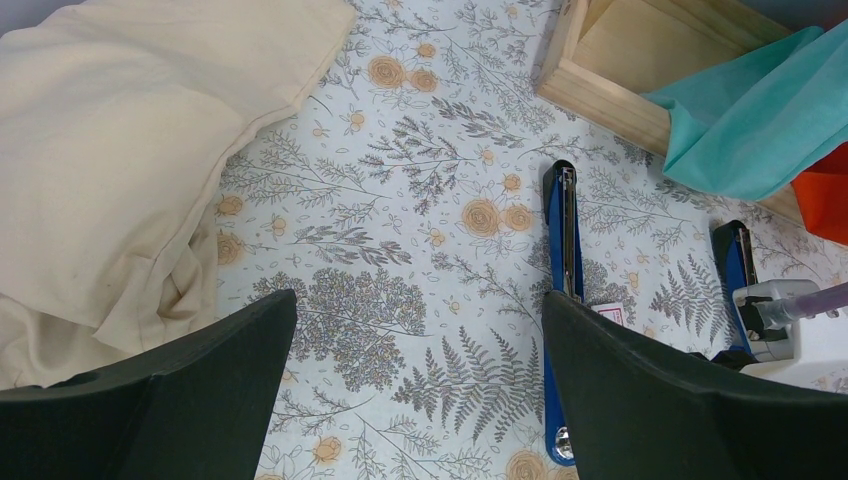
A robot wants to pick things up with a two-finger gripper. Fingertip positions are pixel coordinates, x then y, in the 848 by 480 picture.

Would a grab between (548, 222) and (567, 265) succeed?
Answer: No

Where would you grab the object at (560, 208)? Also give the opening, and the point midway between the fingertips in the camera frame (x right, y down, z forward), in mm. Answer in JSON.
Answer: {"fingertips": [[529, 213], [582, 225]], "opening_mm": 61, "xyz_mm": [134, -26, 442]}

